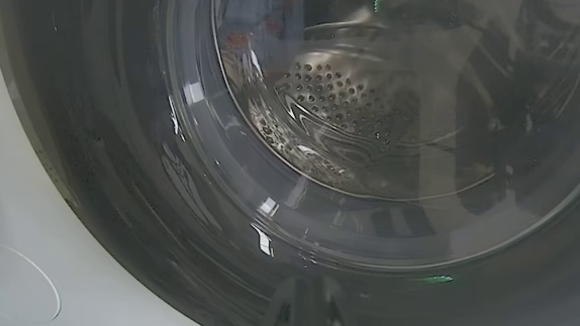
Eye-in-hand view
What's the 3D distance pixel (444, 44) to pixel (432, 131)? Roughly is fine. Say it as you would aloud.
fifty-nine millimetres

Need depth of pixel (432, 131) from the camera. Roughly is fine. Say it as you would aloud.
three hundred forty-one millimetres

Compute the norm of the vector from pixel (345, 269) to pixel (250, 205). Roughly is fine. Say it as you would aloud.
eighty-six millimetres

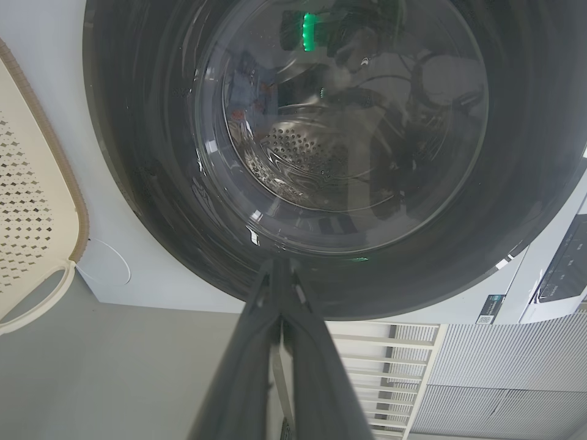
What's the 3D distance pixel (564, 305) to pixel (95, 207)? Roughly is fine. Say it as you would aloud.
six hundred forty-six millimetres

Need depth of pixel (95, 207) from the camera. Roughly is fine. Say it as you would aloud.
four hundred seven millimetres

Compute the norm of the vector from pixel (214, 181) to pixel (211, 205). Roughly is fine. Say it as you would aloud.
twenty-eight millimetres

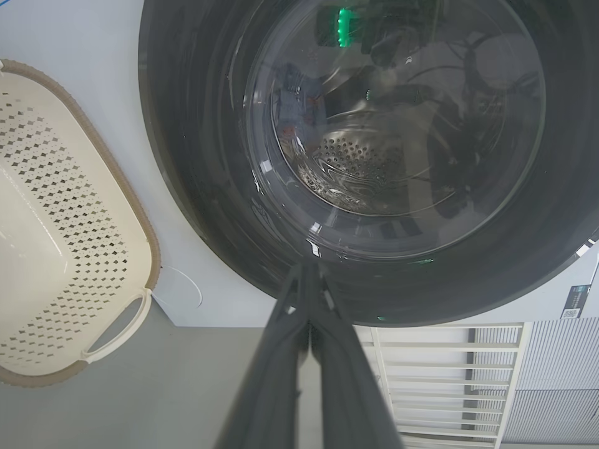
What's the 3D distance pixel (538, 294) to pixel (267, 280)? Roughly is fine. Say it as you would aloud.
three hundred thirty-five millimetres

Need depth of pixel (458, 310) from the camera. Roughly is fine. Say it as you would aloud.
three hundred fifty-six millimetres

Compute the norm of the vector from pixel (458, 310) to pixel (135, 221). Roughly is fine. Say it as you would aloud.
four hundred twenty-six millimetres

